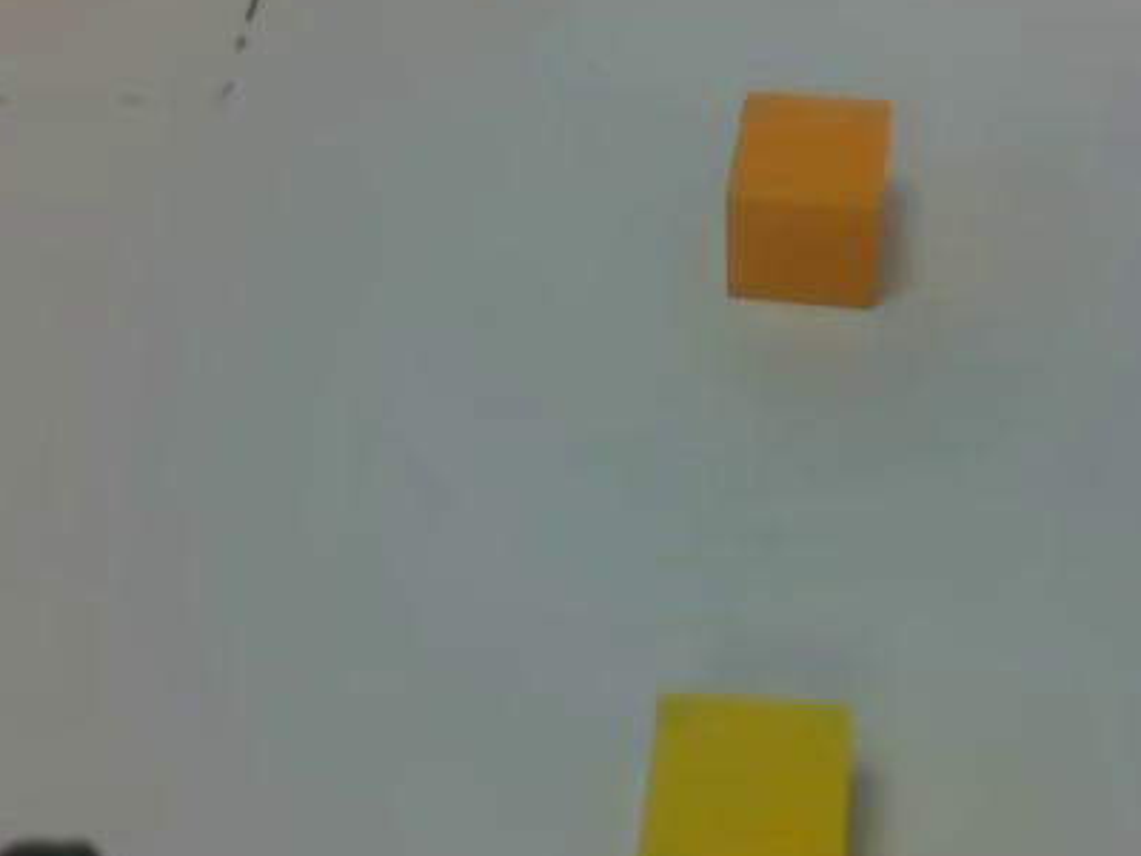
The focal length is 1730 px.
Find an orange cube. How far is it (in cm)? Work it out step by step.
Position in the image: (811, 198)
Endpoints: (799, 301), (814, 96)
Span in pixels = √((814 - 799)² + (301 - 96)²) = 206 px
Real span ≈ 4.5 cm
Distance from the camera = focal length × real span / span in pixels = 1730 × 4.5 / 206 = 37.8 cm
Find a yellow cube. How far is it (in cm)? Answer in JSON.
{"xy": [745, 826], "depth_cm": 28.8}
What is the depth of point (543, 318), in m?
0.395
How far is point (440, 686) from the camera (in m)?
0.338
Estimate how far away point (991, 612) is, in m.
0.347
